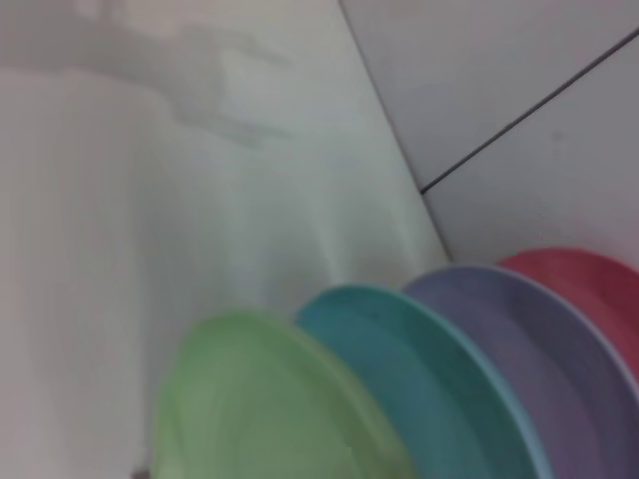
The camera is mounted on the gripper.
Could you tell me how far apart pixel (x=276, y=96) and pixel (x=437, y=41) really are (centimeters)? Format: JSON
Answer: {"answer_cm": 13.5}
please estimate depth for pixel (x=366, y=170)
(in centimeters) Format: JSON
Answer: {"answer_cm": 51.2}
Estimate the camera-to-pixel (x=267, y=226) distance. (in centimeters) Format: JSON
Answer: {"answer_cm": 43.7}
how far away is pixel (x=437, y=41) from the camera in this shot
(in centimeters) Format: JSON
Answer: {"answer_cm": 47.8}
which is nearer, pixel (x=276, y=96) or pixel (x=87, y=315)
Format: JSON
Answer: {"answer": "pixel (x=87, y=315)"}
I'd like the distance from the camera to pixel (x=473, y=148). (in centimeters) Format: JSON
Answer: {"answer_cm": 46.9}
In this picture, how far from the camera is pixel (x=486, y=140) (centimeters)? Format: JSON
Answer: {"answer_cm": 45.7}
